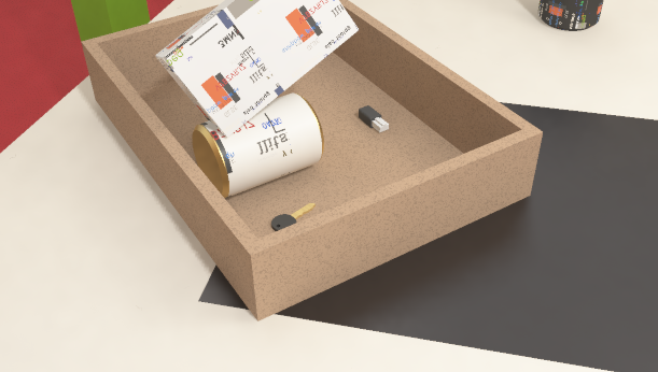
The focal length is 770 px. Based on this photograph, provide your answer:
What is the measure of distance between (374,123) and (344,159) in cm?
6.2

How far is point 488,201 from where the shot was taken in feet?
2.343

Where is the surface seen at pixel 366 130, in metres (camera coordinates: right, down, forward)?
(0.041, -0.060, 0.833)

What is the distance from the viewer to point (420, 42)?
0.992 metres

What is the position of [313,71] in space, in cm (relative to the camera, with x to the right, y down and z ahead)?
(-1.8, -13.8, 93.2)

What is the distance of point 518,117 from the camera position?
720mm

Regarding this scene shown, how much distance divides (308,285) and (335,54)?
1.348ft

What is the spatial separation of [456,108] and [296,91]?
0.204m

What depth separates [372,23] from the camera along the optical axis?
2.862 feet

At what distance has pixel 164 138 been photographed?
70.1 cm

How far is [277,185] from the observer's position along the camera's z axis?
761mm

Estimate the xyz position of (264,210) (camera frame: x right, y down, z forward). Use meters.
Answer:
(-0.062, 0.023, 0.731)

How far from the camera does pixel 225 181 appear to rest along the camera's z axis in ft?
2.316

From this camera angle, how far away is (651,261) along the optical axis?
0.674 m

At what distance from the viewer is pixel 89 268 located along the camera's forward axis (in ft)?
2.225
